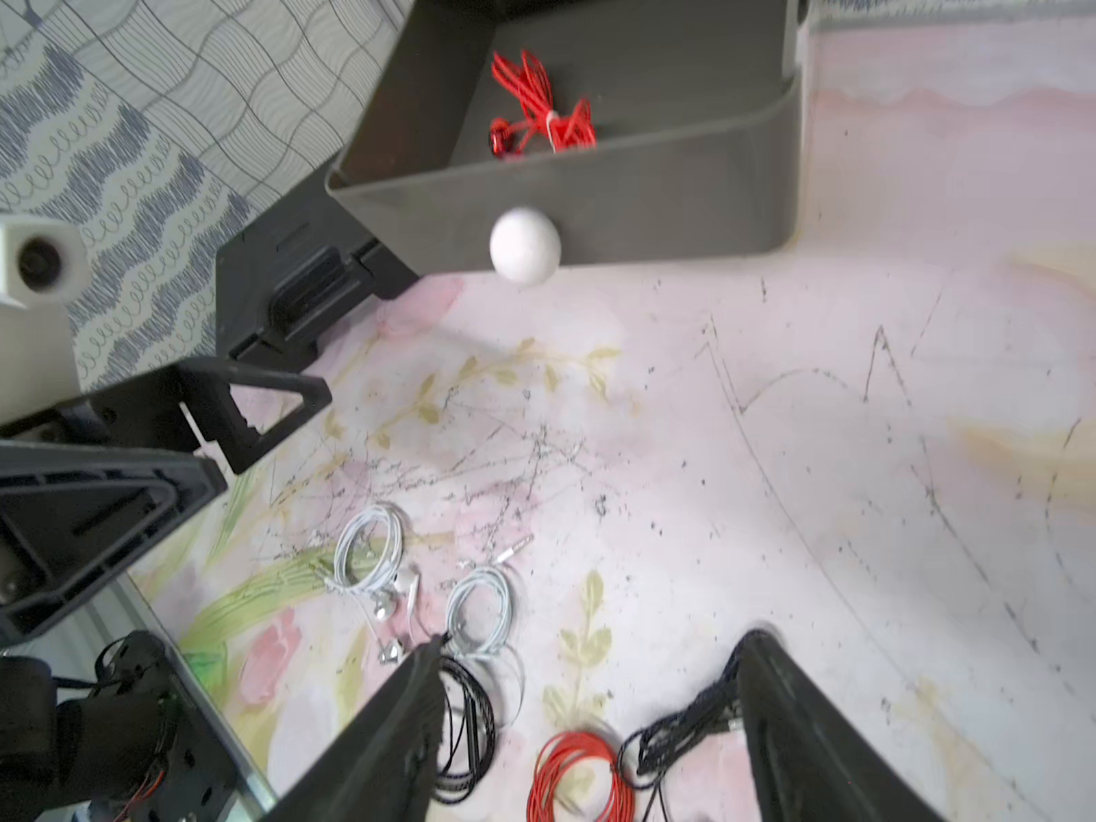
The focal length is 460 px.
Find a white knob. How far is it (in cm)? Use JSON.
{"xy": [524, 235], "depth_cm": 17.9}
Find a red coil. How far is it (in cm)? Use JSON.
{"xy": [529, 83], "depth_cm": 24.7}
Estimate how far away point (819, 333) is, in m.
0.31
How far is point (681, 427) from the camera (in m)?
0.32
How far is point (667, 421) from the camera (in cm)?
32.4
